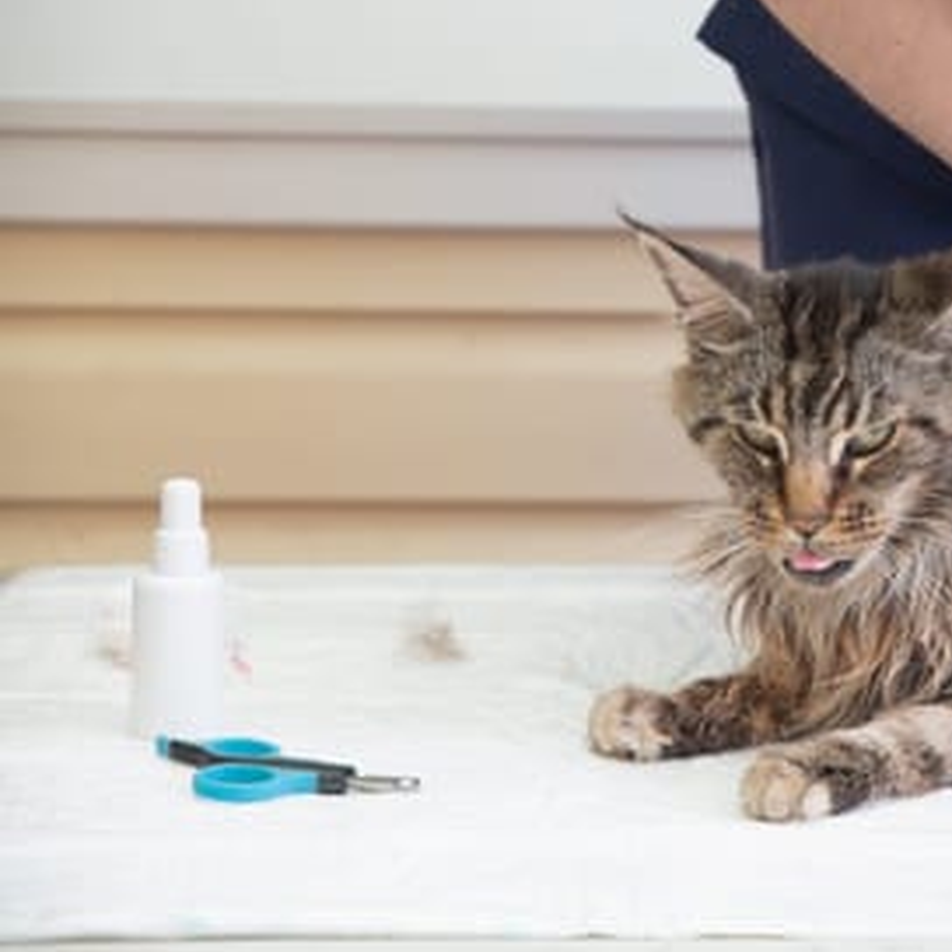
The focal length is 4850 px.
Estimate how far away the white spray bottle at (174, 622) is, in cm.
193.8
